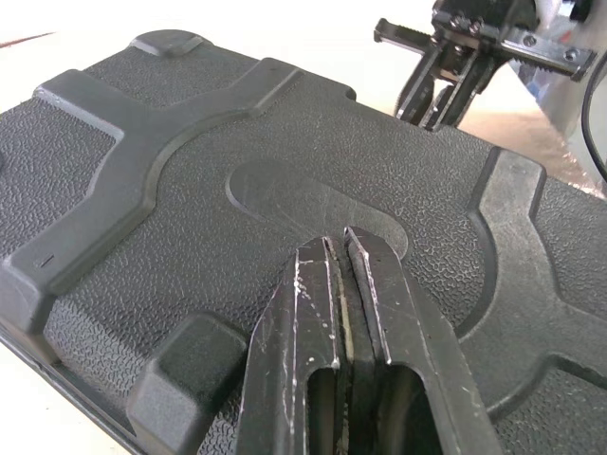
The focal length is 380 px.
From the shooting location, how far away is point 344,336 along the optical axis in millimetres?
69

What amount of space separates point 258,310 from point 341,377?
3.1 cm

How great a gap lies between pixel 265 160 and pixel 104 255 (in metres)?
0.060

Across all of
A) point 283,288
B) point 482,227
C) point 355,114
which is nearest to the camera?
point 283,288

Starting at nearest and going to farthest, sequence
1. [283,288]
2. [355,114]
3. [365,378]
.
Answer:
[365,378] < [283,288] < [355,114]

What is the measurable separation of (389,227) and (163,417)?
0.271 ft

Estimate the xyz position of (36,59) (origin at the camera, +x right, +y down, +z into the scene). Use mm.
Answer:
(-158, -101, 220)

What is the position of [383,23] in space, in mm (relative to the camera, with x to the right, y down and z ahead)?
(47, -120, 217)

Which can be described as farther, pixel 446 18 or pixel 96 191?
pixel 446 18

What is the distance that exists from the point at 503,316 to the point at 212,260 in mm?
81

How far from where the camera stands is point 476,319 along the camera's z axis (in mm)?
102

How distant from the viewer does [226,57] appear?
0.151 meters

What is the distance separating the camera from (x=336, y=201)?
0.129 m

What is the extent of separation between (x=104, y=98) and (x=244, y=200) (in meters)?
0.069

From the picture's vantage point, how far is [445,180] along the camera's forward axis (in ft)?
0.447

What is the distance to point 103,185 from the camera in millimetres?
108

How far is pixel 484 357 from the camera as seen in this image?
0.095 meters

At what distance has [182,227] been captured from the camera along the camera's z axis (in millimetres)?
104

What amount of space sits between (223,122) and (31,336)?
0.285 feet

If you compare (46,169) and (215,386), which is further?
(46,169)

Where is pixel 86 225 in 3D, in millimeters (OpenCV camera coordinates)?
(-58, -1, 99)

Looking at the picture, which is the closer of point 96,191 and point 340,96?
point 96,191

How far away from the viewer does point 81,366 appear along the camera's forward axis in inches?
3.58
